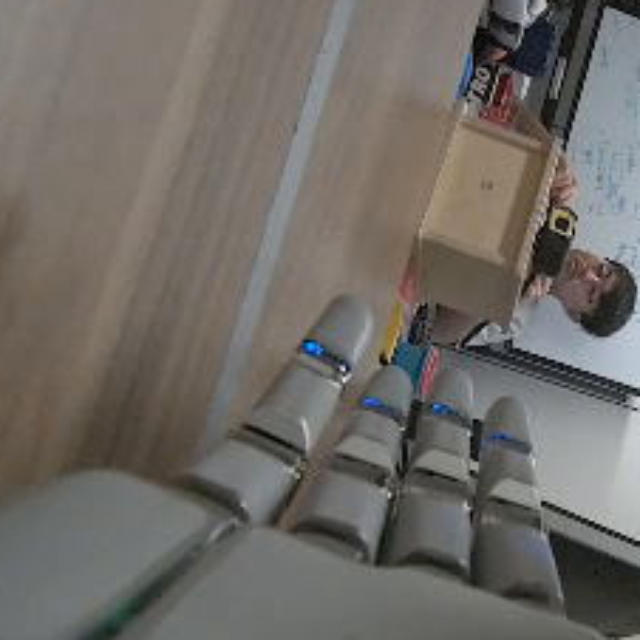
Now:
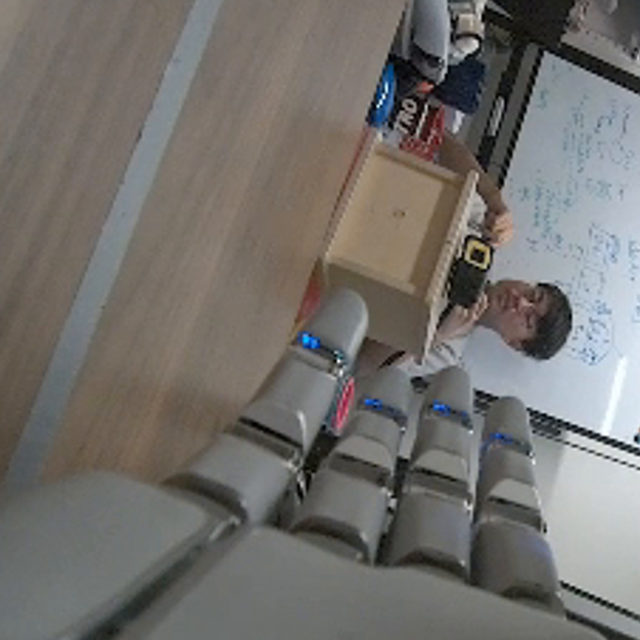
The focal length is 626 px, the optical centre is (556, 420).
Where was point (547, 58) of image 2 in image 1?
[609, 12]
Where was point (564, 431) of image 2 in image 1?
[632, 397]
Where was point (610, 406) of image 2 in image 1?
out of view
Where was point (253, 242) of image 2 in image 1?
[370, 222]
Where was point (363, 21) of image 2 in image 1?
[457, 1]
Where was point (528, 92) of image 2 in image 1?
[589, 49]
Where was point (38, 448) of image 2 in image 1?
[219, 424]
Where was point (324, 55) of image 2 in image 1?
[429, 32]
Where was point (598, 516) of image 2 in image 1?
out of view
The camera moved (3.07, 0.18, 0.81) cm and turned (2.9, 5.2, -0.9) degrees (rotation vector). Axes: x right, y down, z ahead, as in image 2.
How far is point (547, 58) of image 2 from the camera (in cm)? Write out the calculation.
Match in image 1: (609, 12)
Lens distortion: small, but non-square pixels can throw off triangulation
Estimated depth ~ 216.6 cm
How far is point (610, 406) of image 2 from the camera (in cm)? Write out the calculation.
Match in image 1: out of view, so can't triangulate
Estimated depth ~ 208.4 cm
